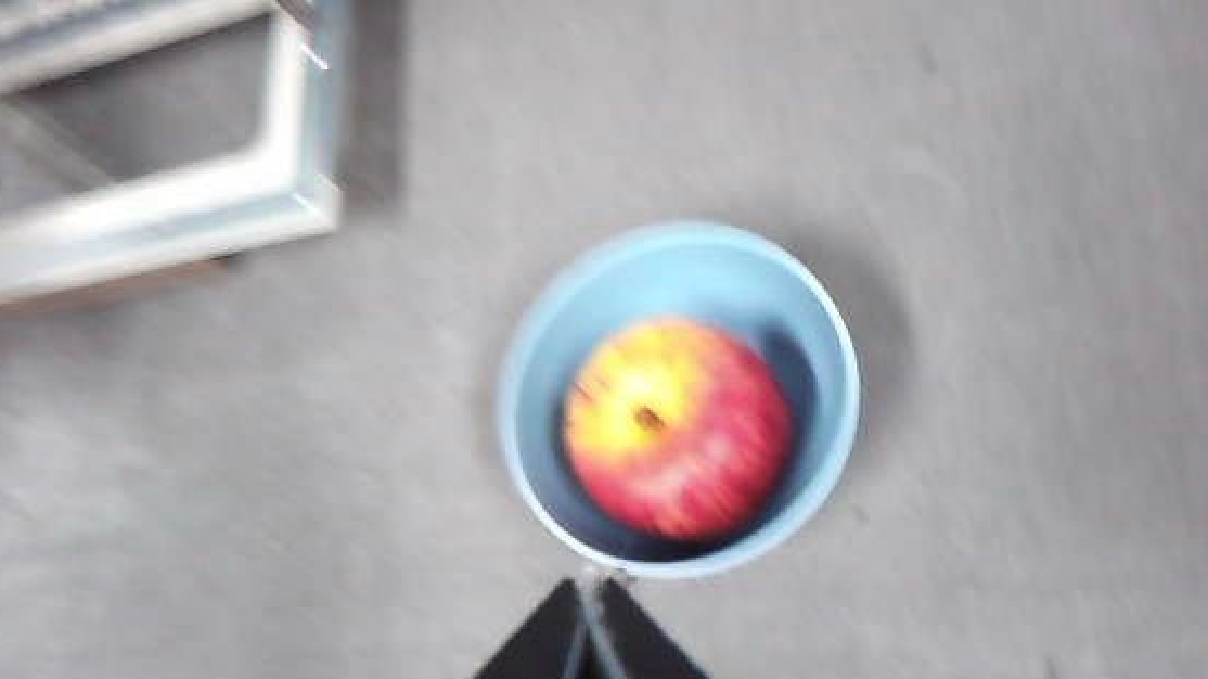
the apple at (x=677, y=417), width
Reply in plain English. My estimate is 7.5 centimetres.
